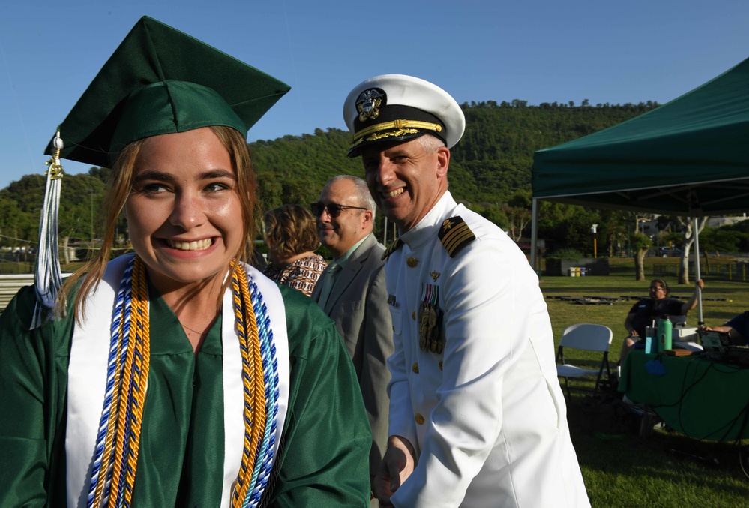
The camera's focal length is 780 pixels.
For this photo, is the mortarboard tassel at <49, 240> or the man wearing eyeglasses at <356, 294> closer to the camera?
mortarboard tassel
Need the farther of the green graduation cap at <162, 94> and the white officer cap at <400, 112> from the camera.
white officer cap
